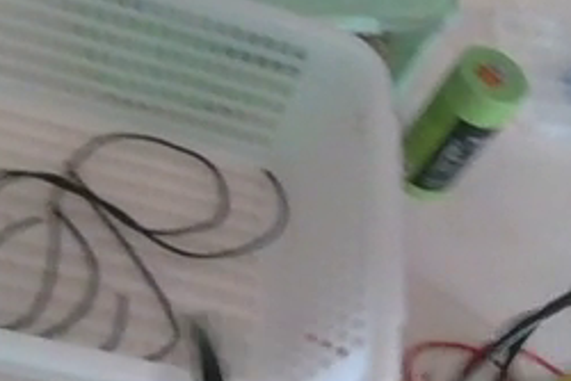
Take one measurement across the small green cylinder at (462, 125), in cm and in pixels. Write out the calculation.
Physical span ~ 4.6 cm
Opposite edges: (429, 100), (485, 143)
Span in the image = sqrt((485 - 429)**2 + (143 - 100)**2) = 71 px
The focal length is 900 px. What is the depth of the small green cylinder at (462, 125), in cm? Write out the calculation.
Depth = focal length * physical span / span in the image = 900 * 4.6 / 71 = 58.3 cm
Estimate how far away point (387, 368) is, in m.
0.43
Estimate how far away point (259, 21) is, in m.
0.54
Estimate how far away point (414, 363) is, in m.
0.56
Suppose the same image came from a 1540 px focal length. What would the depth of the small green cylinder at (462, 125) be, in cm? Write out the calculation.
Depth = focal length * physical span / span in the image = 1540 * 4.6 / 71 = 99.8 cm
